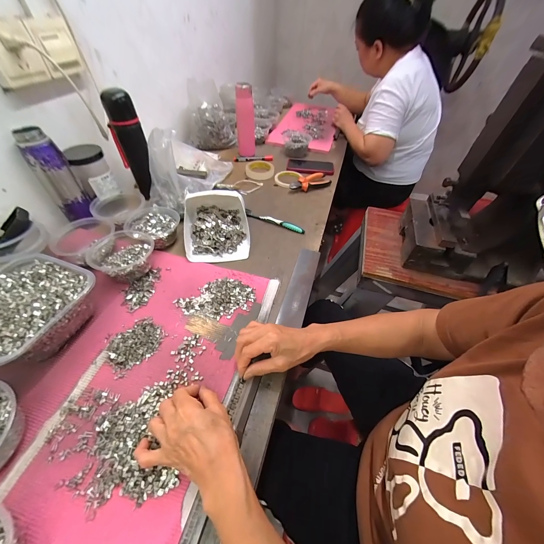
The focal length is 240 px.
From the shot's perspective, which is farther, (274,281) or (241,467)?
(274,281)

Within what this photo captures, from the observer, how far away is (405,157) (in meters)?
0.990

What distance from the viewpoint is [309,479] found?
463 millimetres

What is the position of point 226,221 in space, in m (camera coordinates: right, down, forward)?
(-0.114, -0.125, 0.590)

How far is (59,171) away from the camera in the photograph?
50.8cm

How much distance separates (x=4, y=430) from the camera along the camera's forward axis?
28.2 centimetres

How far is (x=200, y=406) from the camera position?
29.4 cm

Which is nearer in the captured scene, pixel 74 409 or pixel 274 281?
pixel 74 409

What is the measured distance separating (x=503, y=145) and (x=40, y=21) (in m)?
0.905

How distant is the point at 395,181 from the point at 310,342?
1.016 metres

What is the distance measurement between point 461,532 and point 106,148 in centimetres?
91.6

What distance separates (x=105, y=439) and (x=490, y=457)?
43.3cm

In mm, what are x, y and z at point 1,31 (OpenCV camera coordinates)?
(-470, -419, 412)

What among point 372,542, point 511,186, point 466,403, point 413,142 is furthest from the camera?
point 413,142

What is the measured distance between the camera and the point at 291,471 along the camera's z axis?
0.478 meters

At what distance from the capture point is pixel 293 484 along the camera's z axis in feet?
1.527

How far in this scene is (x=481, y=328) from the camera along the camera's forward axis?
0.959 feet

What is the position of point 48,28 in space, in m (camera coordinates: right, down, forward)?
(-0.447, -0.487, 0.473)

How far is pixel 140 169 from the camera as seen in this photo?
659mm

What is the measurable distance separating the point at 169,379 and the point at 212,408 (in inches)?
4.12

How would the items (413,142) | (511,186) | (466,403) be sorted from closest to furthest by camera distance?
(466,403), (511,186), (413,142)

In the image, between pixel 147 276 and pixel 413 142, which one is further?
pixel 413 142

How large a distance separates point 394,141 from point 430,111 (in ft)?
0.515
